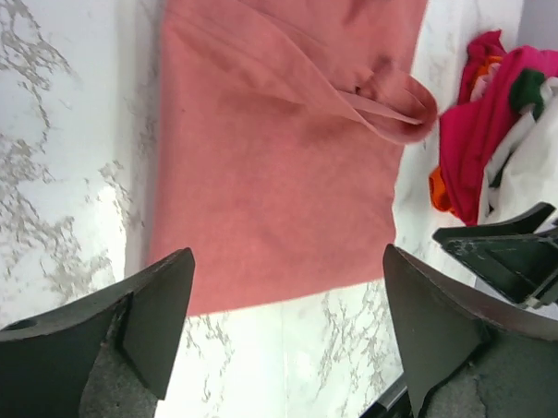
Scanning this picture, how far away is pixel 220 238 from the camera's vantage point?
9.36 inches

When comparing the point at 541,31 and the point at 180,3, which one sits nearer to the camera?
the point at 180,3

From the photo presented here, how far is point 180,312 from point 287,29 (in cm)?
19.0

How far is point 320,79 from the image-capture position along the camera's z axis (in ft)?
0.760

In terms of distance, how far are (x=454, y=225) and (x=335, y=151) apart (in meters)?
0.359

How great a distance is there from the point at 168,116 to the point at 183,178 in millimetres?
35

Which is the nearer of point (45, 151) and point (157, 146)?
point (45, 151)

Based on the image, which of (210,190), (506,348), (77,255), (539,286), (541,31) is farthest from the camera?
(541,31)

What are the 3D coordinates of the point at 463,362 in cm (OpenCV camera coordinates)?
(4.1, 3.4, 7.8)

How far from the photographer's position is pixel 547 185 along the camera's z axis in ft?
1.462

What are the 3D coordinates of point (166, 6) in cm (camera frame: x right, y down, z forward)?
(-5.7, -10.3, 18.5)

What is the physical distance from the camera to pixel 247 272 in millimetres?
256

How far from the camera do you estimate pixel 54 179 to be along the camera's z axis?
18.1 centimetres

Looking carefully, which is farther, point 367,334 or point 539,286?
point 367,334

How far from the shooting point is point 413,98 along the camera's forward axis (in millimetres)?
328

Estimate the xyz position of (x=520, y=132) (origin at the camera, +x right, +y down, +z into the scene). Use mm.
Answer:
(284, -90, 412)

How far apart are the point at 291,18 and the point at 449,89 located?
289 millimetres

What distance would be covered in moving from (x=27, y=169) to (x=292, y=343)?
0.262m

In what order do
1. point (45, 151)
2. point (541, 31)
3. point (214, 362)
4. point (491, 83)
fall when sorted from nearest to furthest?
point (45, 151)
point (214, 362)
point (491, 83)
point (541, 31)

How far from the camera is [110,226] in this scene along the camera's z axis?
0.672 ft

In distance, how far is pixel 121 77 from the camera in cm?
19.1

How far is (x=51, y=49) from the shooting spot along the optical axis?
16.8cm

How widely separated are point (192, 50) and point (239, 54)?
27mm
